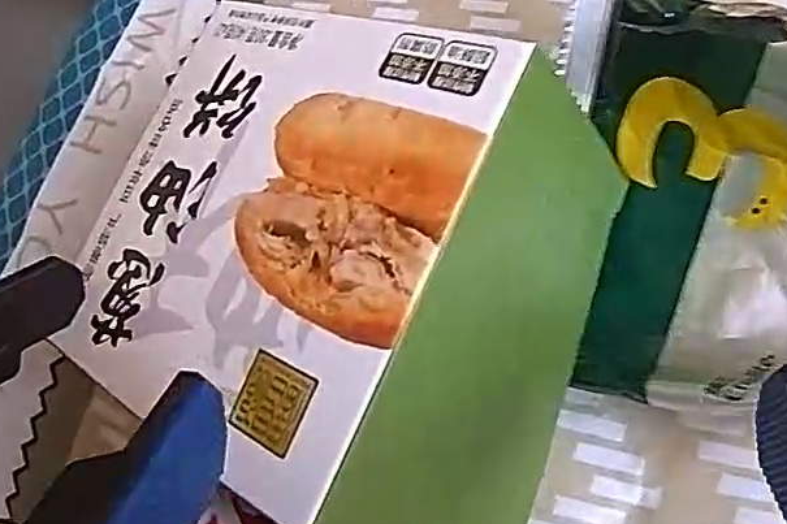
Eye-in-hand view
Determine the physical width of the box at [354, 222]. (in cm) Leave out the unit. 11.1
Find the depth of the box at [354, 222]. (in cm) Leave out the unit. 14.2
